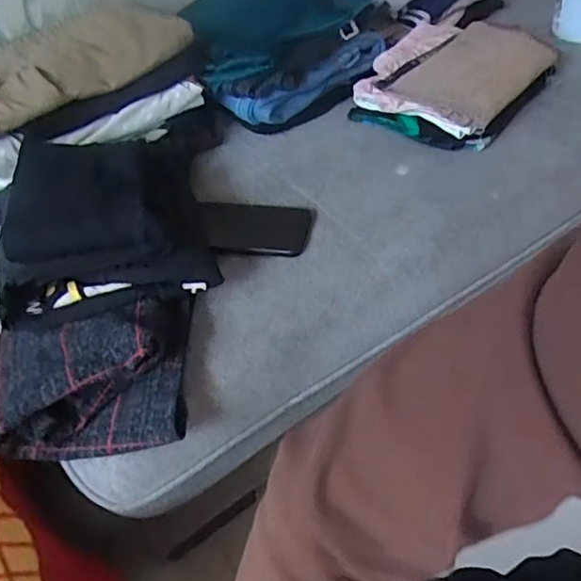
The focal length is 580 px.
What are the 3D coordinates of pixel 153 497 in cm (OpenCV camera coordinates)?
(-13.3, 20.2, 58.8)

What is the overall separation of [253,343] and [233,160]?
0.33 meters

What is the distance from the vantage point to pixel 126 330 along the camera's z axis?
54.2cm

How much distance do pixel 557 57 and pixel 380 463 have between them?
0.81m

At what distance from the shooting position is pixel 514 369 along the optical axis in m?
0.21

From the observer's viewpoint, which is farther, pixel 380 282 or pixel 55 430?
pixel 380 282

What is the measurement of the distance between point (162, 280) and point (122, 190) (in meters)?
0.10

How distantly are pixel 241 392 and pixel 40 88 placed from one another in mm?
449

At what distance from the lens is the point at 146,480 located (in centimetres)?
57.6

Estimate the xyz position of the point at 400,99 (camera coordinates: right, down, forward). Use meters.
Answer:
(0.150, -0.260, 0.771)

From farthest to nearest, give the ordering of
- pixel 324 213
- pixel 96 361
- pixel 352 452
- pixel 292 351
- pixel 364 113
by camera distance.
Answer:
1. pixel 364 113
2. pixel 324 213
3. pixel 292 351
4. pixel 96 361
5. pixel 352 452

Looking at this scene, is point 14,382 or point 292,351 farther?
point 292,351

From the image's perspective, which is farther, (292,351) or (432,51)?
(432,51)

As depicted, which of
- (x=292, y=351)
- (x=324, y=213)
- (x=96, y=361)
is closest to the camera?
(x=96, y=361)

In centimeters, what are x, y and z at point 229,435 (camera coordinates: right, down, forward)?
(-6.2, 14.6, 60.3)

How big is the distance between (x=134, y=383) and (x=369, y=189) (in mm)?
369

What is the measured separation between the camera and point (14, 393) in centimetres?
54.2

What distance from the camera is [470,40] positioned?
83.9 centimetres

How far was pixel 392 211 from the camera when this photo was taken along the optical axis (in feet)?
2.27

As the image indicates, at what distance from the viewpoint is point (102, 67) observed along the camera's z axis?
759 mm

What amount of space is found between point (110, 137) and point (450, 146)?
444 mm

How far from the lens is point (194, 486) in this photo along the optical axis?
0.61 m

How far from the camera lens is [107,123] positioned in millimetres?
746
